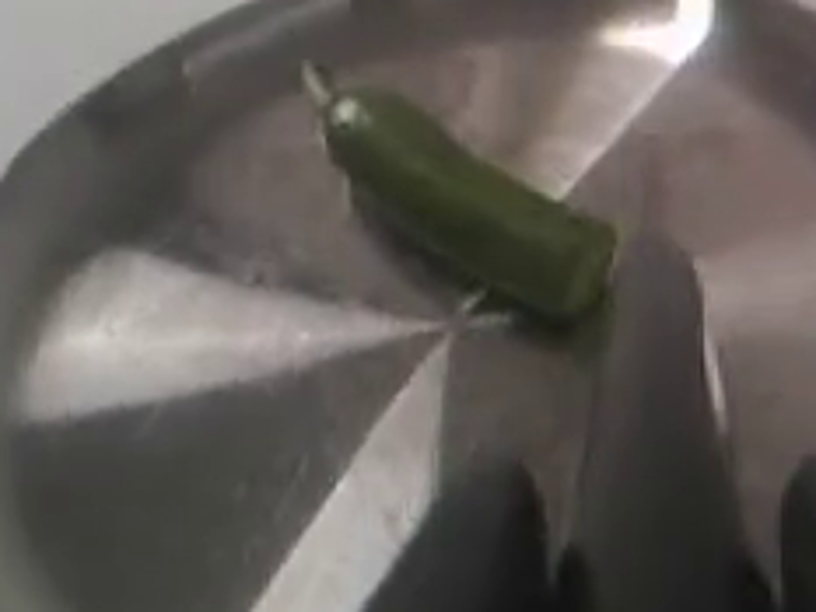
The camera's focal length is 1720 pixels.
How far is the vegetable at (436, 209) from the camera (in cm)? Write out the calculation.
Physical size ≈ 2.8 cm
Edge pixels: (414, 245), (472, 153)
Size in the image = sqrt((472 - 414)^2 + (245 - 153)^2) = 109 px
Depth = focal length * physical size / size in the image = 1720 * 2.8 / 109 = 44.2 cm
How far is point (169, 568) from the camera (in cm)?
37.1
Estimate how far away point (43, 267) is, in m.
0.441
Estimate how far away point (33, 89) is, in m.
0.506
